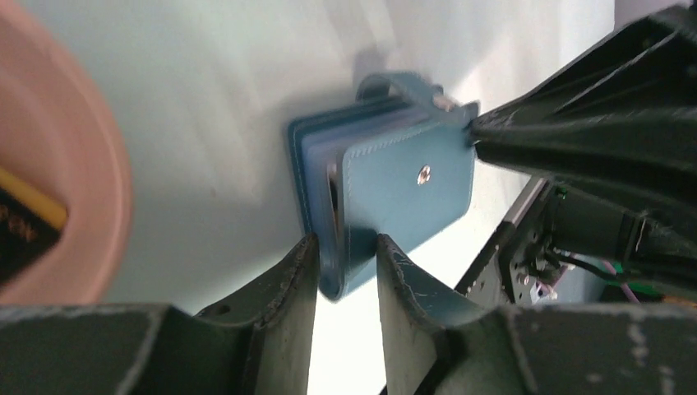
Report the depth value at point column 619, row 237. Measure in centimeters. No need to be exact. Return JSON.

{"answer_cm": 29}

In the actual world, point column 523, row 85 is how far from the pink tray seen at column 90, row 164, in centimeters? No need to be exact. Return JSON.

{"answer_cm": 29}

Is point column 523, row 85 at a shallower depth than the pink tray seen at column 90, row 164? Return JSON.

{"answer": false}

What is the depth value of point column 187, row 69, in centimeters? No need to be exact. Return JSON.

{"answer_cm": 11}

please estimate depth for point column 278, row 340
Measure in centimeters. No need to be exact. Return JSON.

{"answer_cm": 7}

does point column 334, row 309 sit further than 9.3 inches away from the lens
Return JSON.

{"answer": false}

